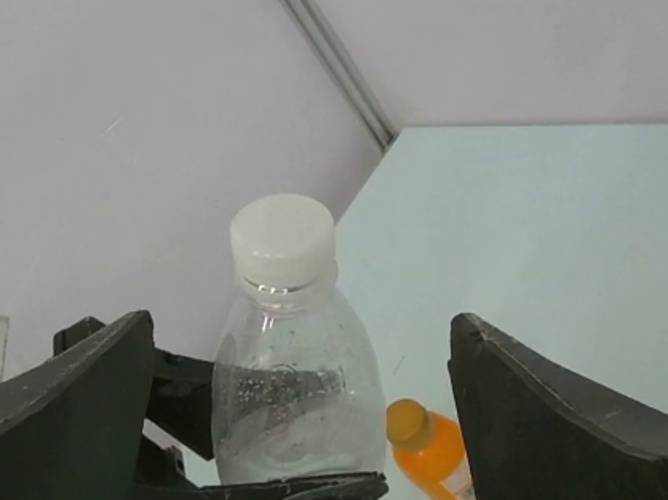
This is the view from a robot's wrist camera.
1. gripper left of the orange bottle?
Yes.
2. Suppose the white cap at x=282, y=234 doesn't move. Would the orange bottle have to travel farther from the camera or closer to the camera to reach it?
Closer.
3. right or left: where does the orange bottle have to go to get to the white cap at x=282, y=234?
Left.
